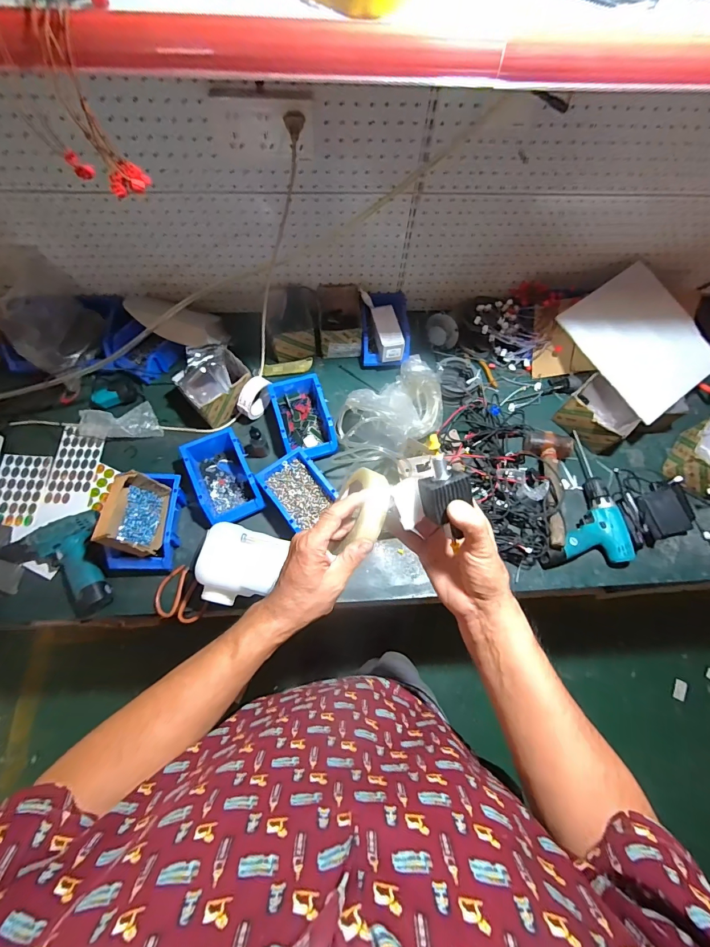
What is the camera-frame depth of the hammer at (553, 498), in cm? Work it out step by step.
Edge pixels: (555, 433), (550, 548)
Physical size across the line of sight ≈ 25.0 cm
Apparent size = sqrt((555 - 550)^2 + (548 - 433)^2) = 115 px
Focal length ≈ 380 px
Distance from the camera = focal length * physical size / apparent size = 380 * 25.0 / 115 = 82.6 cm
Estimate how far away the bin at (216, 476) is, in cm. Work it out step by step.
Edge pixels: (203, 436), (238, 521)
Physical size across the line of sight ≈ 19.6 cm
Apparent size = sqrt((238 - 203)^2 + (521 - 436)^2) = 92 px
Distance from the camera = focal length * physical size / apparent size = 380 * 19.6 / 92 = 81.0 cm
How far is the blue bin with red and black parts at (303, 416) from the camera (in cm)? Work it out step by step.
Edge pixels: (291, 377), (316, 460)
Physical size across the line of sight ≈ 19.7 cm
Apparent size = sqrt((316 - 291)^2 + (460 - 377)^2) = 87 px
Distance from the camera = focal length * physical size / apparent size = 380 * 19.7 / 87 = 86.0 cm
